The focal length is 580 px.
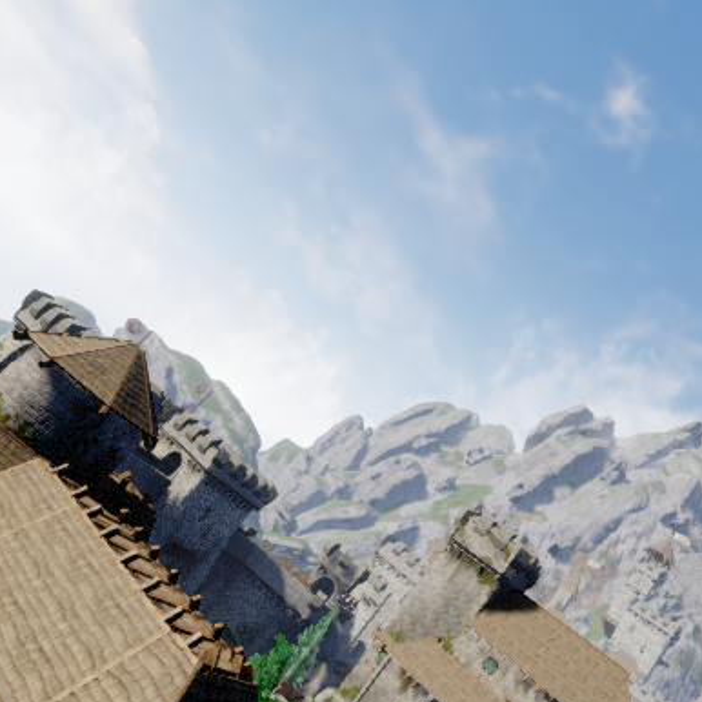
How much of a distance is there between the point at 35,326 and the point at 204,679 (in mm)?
44165

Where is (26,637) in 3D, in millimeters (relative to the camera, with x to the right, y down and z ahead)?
(-7982, 7186, 14494)

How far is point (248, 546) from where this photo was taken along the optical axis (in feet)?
234

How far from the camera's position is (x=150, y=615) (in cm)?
1510

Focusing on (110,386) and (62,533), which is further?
(110,386)

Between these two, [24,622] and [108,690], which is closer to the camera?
[108,690]

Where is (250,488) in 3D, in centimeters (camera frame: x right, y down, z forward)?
(-1115, 1590, 6554)

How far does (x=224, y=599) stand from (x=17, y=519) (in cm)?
5843

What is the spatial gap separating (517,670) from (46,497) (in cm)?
4120

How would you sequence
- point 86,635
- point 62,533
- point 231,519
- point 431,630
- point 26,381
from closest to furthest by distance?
point 86,635
point 62,533
point 26,381
point 431,630
point 231,519

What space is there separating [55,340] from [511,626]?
4369 centimetres

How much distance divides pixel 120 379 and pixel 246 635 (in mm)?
57450

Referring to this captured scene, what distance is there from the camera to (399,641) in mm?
50595

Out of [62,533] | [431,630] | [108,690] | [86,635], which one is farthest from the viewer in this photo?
[431,630]

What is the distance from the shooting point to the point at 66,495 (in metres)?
18.9

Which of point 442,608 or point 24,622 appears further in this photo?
point 442,608

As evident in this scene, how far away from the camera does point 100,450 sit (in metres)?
22.2

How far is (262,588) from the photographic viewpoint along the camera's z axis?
70.7 meters

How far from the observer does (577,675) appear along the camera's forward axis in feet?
146

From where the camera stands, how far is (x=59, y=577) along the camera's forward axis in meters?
16.1

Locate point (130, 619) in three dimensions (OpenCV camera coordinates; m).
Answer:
(-5.67, 7.04, 15.00)

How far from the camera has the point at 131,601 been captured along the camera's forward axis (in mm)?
15457

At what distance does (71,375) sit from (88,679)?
10.9 meters
